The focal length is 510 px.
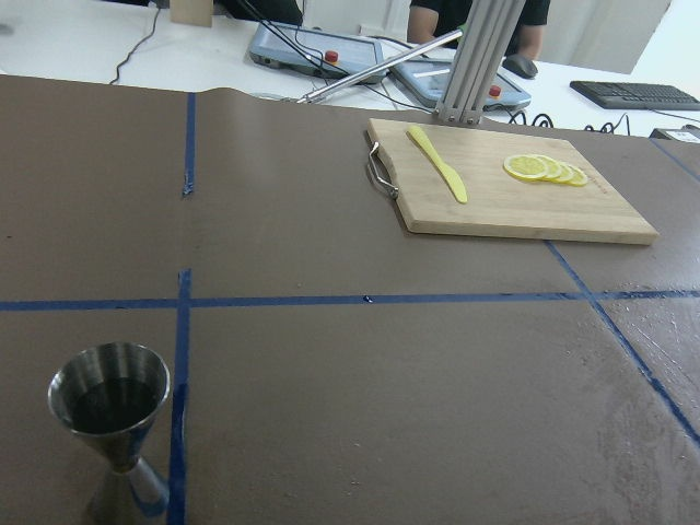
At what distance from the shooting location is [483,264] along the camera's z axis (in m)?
0.504

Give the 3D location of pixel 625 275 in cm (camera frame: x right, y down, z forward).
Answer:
(28.9, 1.0, 53.5)

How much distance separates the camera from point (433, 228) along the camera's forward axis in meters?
0.520

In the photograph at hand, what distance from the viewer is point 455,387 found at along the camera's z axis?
0.412m

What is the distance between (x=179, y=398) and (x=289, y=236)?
0.178 m

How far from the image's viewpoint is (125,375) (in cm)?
27.0

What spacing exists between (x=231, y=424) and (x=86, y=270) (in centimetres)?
17.7

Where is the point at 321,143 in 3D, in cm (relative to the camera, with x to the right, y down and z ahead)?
(-3.3, -13.6, 56.8)

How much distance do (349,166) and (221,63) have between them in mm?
445

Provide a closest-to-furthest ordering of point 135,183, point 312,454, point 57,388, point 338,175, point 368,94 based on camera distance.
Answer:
point 57,388, point 312,454, point 135,183, point 338,175, point 368,94

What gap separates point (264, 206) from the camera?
1.616ft

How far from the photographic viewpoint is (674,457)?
408 mm

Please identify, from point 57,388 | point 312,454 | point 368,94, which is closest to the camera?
point 57,388

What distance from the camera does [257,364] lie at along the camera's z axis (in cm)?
39.1

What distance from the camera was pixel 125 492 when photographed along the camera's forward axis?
0.300 m

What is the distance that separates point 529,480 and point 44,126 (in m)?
0.541

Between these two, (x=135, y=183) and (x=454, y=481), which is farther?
(x=135, y=183)

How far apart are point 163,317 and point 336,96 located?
517 millimetres

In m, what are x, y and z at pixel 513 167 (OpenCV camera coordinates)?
(0.192, -0.115, 0.599)

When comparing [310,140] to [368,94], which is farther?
[368,94]

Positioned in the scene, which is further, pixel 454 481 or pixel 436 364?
pixel 436 364

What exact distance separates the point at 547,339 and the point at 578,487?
5.05 inches

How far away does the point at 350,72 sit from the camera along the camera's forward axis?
88.6 cm
